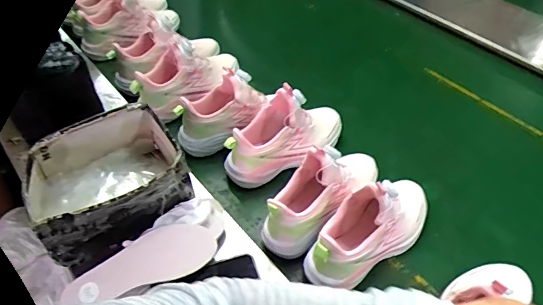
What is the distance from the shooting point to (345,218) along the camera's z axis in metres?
0.64

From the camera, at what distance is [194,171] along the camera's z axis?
2.590 feet

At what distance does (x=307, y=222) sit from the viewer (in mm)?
641

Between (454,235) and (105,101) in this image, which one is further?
(105,101)

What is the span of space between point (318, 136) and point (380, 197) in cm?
24.5

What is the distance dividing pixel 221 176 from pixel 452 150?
80.0cm

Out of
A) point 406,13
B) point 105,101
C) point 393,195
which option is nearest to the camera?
point 393,195

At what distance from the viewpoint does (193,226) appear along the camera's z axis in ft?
2.06

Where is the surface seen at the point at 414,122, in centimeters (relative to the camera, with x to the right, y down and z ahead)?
(41.2, -8.7, 124.8)

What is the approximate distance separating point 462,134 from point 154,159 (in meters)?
0.89

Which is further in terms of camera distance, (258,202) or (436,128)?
(436,128)

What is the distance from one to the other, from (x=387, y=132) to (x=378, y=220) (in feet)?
2.26

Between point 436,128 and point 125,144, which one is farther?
point 436,128

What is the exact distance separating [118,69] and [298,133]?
44.2cm

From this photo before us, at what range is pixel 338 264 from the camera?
1.945 ft

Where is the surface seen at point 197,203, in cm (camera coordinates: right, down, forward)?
(-11.3, 7.8, 65.8)

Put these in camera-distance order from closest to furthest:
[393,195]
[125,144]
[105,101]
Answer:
[393,195] → [125,144] → [105,101]

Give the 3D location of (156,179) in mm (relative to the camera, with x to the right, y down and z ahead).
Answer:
(-156, 37, 587)

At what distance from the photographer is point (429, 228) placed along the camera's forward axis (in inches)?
29.36

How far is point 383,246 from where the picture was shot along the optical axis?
62.4 cm

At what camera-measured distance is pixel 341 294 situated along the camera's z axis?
16.83 inches

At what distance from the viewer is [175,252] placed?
605 mm

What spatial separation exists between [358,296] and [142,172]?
1.346 ft
